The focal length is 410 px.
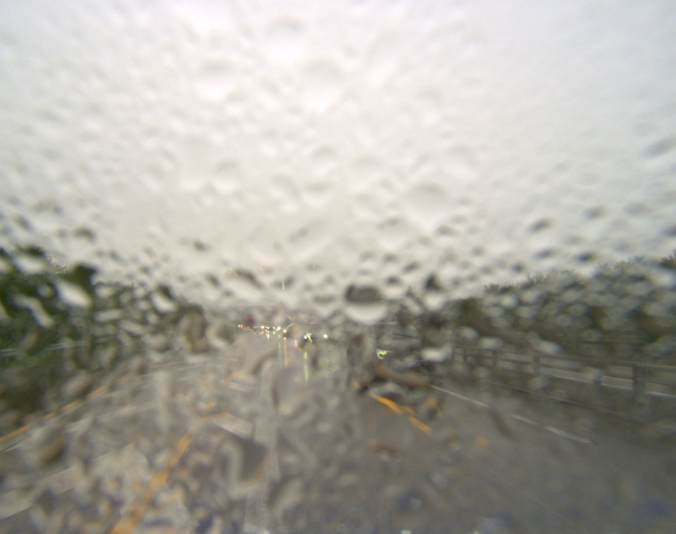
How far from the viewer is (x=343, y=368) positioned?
48.8 feet

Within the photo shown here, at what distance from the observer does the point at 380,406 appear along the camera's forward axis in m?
8.19

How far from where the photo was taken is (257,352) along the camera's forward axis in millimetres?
23135

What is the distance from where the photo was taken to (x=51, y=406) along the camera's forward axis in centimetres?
765

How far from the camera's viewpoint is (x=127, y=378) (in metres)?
12.3

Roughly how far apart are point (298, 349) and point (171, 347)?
1148cm

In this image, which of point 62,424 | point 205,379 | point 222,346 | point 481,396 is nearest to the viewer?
point 62,424

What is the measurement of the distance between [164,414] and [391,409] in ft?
14.4

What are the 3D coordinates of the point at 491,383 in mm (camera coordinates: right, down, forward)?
(3415, 2733, 9799)

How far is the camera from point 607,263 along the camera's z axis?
55.5 meters

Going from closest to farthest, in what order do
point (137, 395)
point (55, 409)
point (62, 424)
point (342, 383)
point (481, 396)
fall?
point (62, 424) → point (55, 409) → point (137, 395) → point (481, 396) → point (342, 383)

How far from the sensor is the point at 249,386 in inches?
413

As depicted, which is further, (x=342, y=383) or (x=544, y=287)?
(x=544, y=287)

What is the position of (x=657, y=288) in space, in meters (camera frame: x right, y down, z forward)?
(31.86, 2.73, 48.08)

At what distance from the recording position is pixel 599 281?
5392cm

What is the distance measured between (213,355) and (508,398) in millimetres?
16674

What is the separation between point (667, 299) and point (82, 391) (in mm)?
52195

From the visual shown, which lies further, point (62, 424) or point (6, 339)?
point (6, 339)

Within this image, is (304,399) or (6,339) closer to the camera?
(304,399)

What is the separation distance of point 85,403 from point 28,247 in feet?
104

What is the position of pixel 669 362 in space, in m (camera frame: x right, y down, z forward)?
(10.58, 3.27, 15.06)

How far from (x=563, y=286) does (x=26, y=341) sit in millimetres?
60029

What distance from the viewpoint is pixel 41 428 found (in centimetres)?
587
